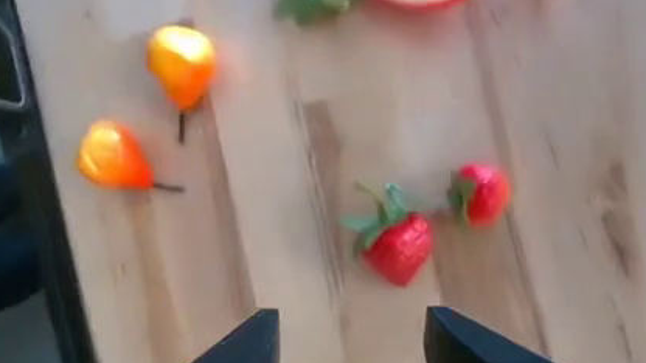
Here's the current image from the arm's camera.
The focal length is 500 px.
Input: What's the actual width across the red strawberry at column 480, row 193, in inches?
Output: 1.0 in.
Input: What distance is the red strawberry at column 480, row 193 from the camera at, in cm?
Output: 20.9 cm.
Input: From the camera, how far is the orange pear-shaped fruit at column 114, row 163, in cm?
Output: 23.0 cm.
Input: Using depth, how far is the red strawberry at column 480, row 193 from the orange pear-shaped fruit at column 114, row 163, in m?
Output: 0.163 m.
